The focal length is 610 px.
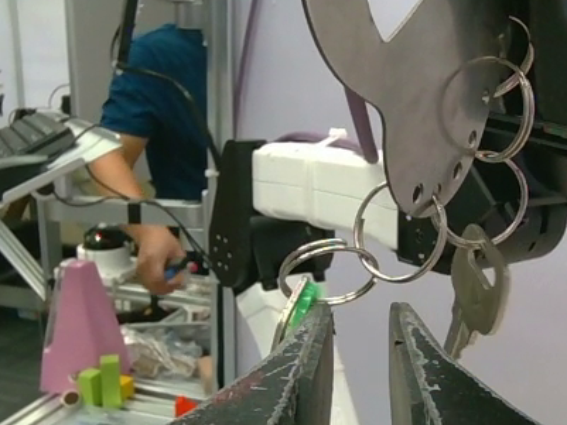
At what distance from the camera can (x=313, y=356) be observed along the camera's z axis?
10.7 cm

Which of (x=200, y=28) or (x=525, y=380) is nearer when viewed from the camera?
(x=525, y=380)

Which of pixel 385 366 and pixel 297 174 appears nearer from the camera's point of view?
pixel 297 174

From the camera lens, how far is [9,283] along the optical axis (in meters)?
3.196

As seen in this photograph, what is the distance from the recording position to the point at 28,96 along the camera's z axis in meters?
3.470

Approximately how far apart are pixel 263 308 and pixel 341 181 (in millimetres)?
149

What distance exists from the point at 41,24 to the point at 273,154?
10.824ft

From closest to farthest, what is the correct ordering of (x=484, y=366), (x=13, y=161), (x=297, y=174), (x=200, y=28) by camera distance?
(x=297, y=174)
(x=13, y=161)
(x=484, y=366)
(x=200, y=28)

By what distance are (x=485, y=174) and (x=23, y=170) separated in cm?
51.5

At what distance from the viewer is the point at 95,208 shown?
0.840 metres

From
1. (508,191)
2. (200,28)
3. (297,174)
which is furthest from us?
(200,28)

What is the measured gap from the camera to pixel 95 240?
1413 mm

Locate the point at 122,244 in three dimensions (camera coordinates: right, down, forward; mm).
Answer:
(-352, 74, 1437)

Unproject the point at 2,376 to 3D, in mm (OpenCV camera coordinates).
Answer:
(-1183, 704, 2792)

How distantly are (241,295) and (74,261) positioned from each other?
53.6cm

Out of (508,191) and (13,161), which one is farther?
(13,161)

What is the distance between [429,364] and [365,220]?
28.3cm

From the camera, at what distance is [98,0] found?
119.50 inches

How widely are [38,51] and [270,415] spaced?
3.658 meters

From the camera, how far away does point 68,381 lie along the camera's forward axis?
958mm

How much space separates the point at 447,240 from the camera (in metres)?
0.291

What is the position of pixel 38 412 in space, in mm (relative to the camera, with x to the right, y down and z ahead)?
(-340, 284, 913)

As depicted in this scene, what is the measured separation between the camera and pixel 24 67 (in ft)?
11.338
